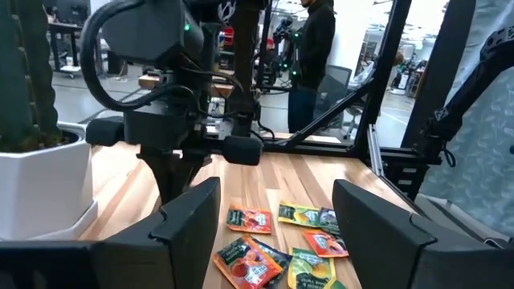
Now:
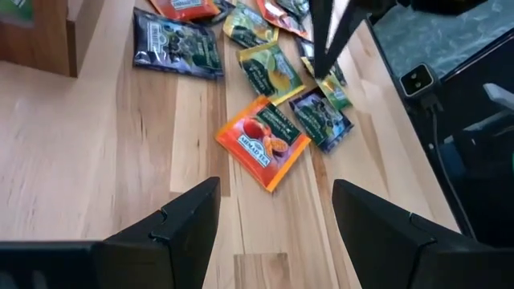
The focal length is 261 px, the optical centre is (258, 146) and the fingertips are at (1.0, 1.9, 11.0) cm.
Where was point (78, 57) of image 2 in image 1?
out of view
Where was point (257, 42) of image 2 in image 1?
[319, 284]
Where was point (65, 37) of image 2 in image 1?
out of view
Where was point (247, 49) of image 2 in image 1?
out of view
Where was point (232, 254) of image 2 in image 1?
out of view
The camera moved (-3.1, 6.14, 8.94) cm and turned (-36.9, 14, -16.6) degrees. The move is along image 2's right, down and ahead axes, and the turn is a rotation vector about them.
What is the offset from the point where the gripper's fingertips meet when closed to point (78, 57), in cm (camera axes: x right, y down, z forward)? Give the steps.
Match in image 1: out of view, so can't triangulate
Depth ≈ 16.8 cm
Right of the camera ≈ -11.8 cm
Down from the camera ≈ -5.8 cm
From the fingertips = (right, down, depth) - fingertips = (-11.8, -5.8, 16.8) - (1.0, 1.9, 11.0) = (-12.8, -7.7, 5.8) cm
Between the fingers? no
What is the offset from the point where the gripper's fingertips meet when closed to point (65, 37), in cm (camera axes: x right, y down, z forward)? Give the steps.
Match in image 1: out of view, so can't triangulate
Depth ≈ 15.1 cm
Right of the camera ≈ -11.4 cm
Down from the camera ≈ -6.4 cm
From the fingertips = (right, down, depth) - fingertips = (-11.4, -6.4, 15.1) - (1.0, 1.9, 11.0) = (-12.4, -8.3, 4.1) cm
Between the fingers? no
